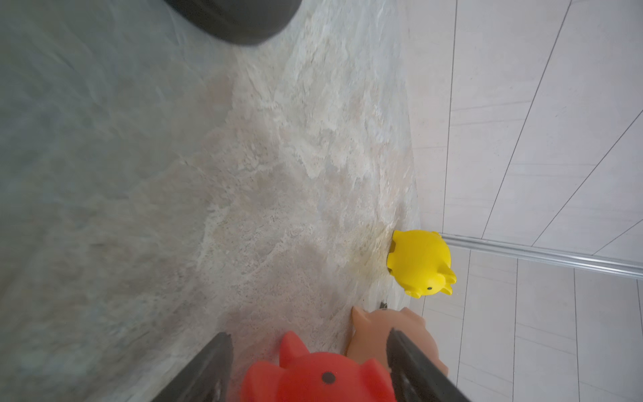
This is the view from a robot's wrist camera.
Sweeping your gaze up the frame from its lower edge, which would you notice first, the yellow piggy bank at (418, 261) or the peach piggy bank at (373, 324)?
The peach piggy bank.
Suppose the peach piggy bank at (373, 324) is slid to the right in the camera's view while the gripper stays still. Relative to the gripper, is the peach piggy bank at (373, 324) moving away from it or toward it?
Away from it.
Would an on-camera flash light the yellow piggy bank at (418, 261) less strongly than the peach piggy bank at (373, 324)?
Yes.
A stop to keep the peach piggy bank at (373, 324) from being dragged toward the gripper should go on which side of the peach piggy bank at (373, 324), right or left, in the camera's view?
Left.
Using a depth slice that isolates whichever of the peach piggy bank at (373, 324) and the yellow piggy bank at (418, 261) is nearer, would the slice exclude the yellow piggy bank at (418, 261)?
Yes.
